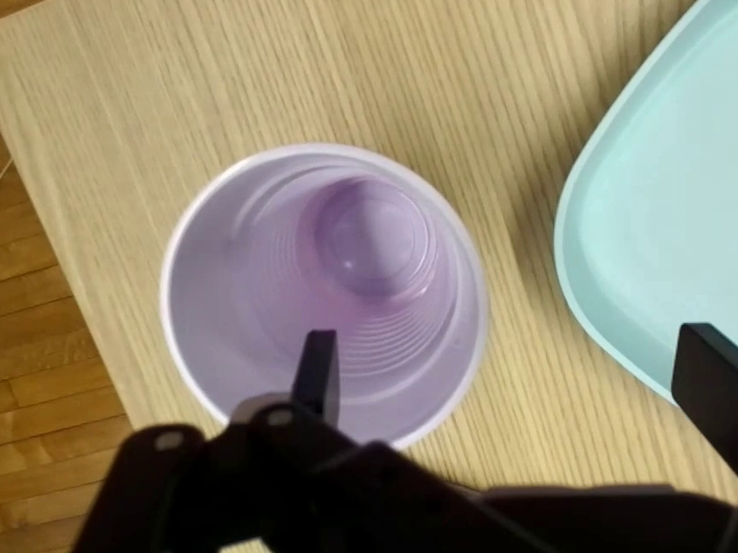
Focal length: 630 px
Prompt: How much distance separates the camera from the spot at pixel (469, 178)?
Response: 284 millimetres

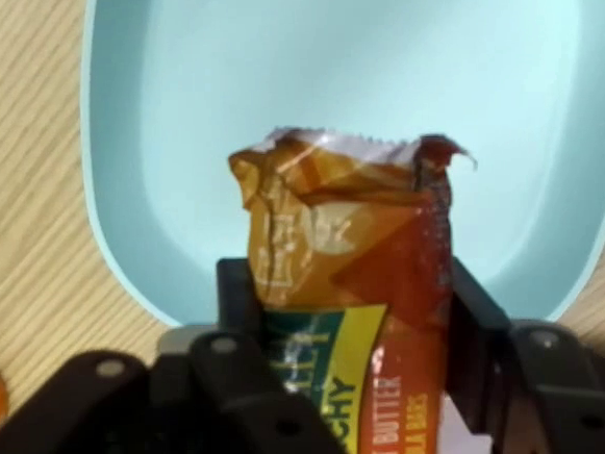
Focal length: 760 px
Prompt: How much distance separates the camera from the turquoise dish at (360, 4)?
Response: 287 millimetres

